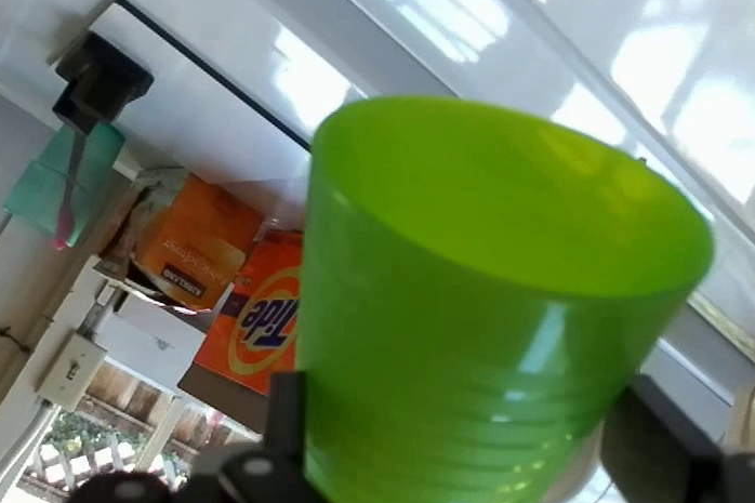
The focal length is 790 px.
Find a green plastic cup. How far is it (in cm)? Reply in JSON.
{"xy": [427, 300], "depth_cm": 12.4}
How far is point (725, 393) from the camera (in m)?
0.635
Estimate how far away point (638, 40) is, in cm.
30.4
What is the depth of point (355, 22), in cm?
45.1
